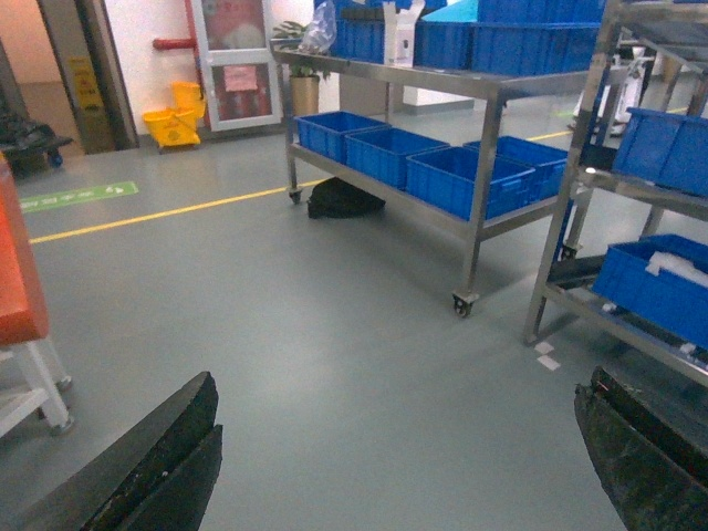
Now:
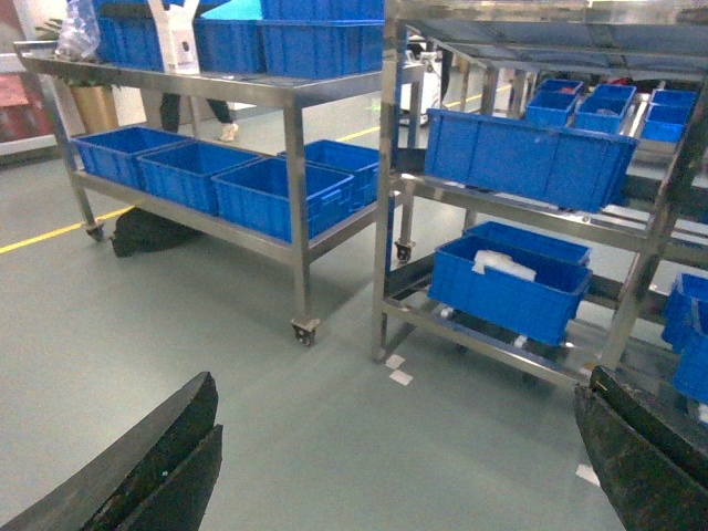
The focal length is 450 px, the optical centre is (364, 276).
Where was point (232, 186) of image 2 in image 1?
[423, 165]
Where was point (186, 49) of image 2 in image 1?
[405, 46]
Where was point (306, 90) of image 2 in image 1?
[510, 85]
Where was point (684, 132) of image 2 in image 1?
out of view
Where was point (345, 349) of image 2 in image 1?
[497, 327]
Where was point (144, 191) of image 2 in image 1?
[344, 164]
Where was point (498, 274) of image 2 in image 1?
[674, 278]
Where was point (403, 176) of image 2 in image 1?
[588, 170]
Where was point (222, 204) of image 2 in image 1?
[411, 180]
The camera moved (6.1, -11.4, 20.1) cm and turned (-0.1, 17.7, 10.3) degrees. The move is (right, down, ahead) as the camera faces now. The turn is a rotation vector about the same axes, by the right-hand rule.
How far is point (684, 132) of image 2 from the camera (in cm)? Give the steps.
In image 1: out of view, so can't triangulate
Depth: about 85.1 cm
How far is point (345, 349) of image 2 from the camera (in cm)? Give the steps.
In image 1: (497, 327)
Lens distortion: small
Corrected for the turn = (497, 327) rotated by (0.1, -17.7, -10.3) degrees = (362, 313)
Parallax in y = 313 - 349 = -36 px
Pixels from centre = 313 - 276 = 37 px
Depth = (focal length * move down - pixels from centre * move ahead) / parallax = (450 * (-11.4) - 37 * 20.1) / (-36) = (-5130 - 743.7) / (-36) = -5873.7 / (-36) = 163.2 cm
